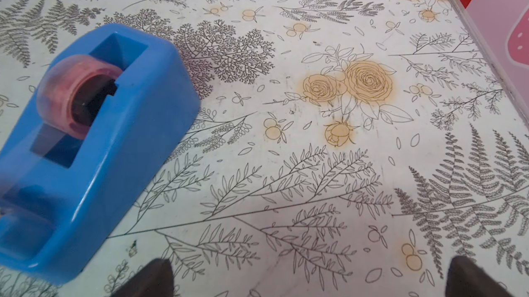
Prompt: The darker blue tape dispenser at 109,113 - up or down from the gripper axis in the wrist image?
Response: up

Prompt: The darker blue tape dispenser at 109,113 right of the gripper? Return a boolean.
Response: false

Prompt: In gripper-forward terms, how far away is the darker blue tape dispenser at 109,113 from the tips?
Response: around 5.6 cm

